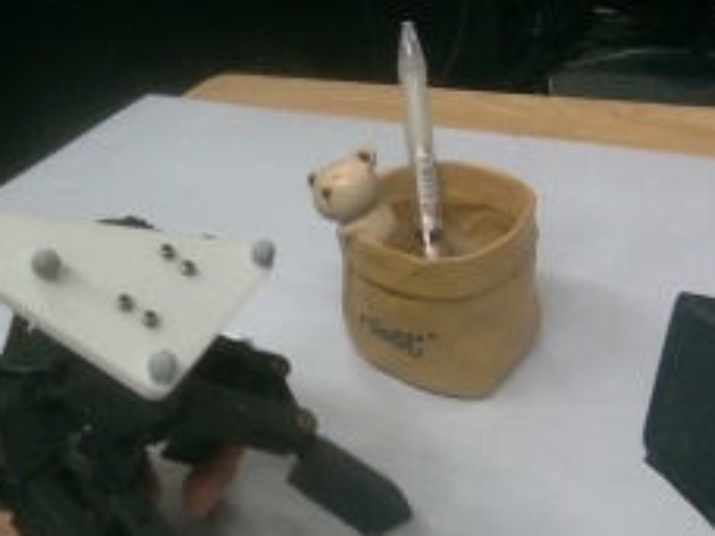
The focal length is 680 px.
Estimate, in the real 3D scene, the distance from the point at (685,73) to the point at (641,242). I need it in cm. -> I get 167.1 centimeters.
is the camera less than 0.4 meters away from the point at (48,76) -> No
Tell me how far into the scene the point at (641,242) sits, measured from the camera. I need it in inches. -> 14.4 inches.
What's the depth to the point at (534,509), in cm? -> Estimated at 25.6 centimeters.
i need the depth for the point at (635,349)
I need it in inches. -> Approximately 12.2 inches.
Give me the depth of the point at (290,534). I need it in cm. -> About 26.0 centimeters from the camera.
